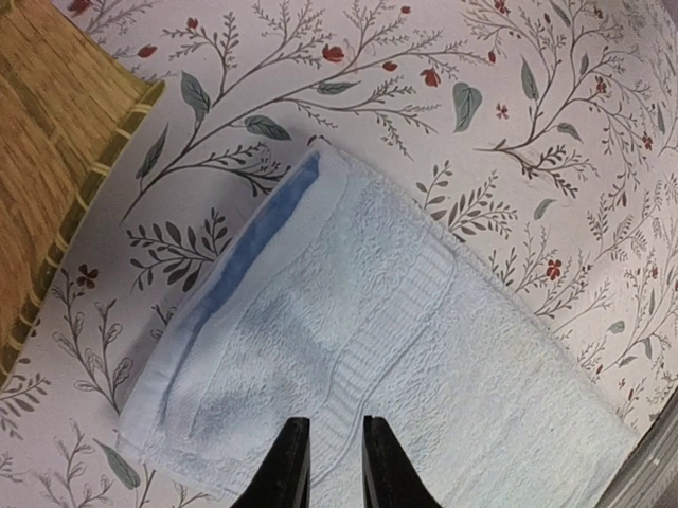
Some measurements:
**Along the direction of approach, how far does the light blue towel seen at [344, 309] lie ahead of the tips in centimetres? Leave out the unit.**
8.3

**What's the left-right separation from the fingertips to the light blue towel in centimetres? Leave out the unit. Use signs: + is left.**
-0.4

